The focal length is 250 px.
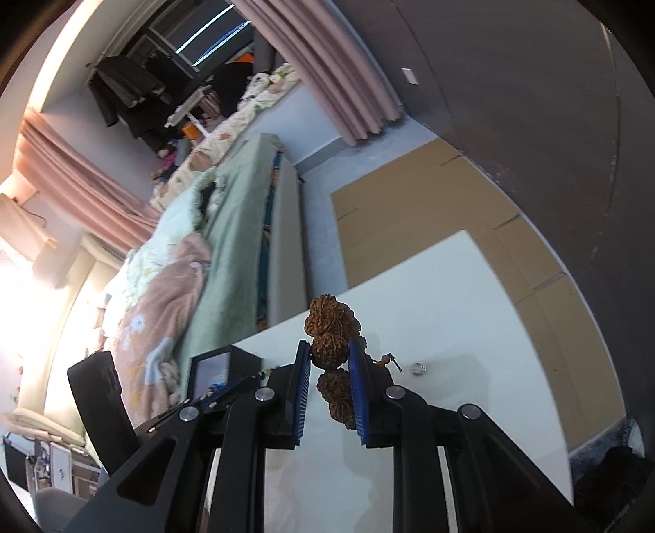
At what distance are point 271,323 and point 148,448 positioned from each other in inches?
24.46

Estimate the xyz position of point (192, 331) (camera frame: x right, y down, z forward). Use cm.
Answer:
(-31.7, 11.9, 52.2)

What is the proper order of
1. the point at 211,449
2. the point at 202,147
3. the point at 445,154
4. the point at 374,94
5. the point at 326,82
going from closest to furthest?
the point at 211,449 < the point at 445,154 < the point at 326,82 < the point at 374,94 < the point at 202,147

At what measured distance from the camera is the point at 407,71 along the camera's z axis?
842mm

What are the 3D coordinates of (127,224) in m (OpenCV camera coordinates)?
(-1.743, -0.494, 1.651)

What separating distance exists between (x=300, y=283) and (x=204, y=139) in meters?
1.396

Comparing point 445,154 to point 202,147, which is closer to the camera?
point 445,154

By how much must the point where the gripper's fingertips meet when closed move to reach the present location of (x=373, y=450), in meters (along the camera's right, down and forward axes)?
(0.043, 0.126, 0.070)

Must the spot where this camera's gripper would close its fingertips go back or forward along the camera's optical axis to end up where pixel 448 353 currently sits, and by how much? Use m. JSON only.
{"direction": "forward", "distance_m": 0.079}

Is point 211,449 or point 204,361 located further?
point 204,361

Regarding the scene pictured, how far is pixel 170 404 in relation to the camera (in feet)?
1.314

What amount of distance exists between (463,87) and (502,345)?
0.823m

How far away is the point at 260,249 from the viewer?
80.8cm

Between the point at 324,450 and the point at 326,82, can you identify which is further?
the point at 326,82

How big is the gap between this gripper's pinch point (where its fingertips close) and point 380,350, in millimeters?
140

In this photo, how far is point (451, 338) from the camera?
0.701ft

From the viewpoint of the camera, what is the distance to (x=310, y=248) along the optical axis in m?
1.213

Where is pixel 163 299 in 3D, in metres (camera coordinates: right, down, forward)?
(-0.437, 0.049, 0.568)

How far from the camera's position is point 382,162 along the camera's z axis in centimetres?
125.3

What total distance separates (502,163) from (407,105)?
94.3 cm

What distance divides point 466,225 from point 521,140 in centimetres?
37.7

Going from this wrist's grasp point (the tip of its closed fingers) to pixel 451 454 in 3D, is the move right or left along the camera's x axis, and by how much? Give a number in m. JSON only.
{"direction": "right", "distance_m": 0.036}

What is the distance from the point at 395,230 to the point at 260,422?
3.158 ft

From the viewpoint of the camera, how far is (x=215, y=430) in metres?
0.063

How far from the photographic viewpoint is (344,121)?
1.307 metres

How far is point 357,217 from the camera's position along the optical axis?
112.4 cm

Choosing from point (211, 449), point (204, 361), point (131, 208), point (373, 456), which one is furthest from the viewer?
point (131, 208)
